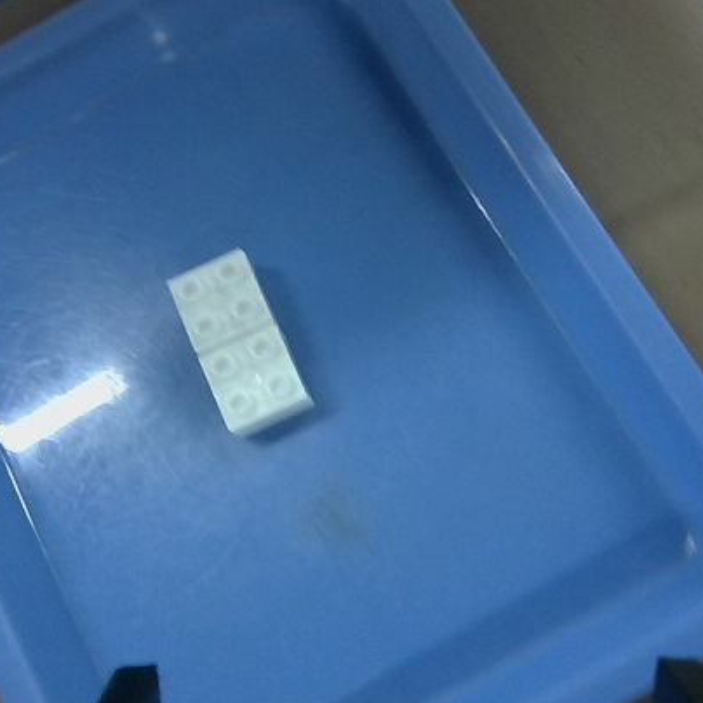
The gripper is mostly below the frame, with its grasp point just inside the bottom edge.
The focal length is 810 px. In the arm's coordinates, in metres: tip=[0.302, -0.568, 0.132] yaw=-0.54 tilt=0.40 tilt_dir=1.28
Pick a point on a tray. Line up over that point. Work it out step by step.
Tray: pixel (392, 592)
Going straight down, the gripper lands at: (419, 649)
Error right in the picture ≈ -0.009 m
Error up in the picture ≈ 0.020 m
Picture right, in the arm's axes = (cos(yaw), sin(yaw)) = (cos(-0.54), sin(-0.54)) = (0.858, -0.514)
Picture up, in the arm's axes = (-sin(yaw), cos(yaw)) = (0.514, 0.858)
Move = error right × picture right + error up × picture up = -0.009 × (0.858, -0.514) + 0.020 × (0.514, 0.858) = (0.003, 0.022) m
Goal = tip + move = (0.302, -0.568) + (0.003, 0.022) = (0.305, -0.546) m
Distance to move = √(0.003² + 0.022²) = 0.022 m
Lined up to begin with (within 0.02 m)? 0.022 ≥ 0.02, so no
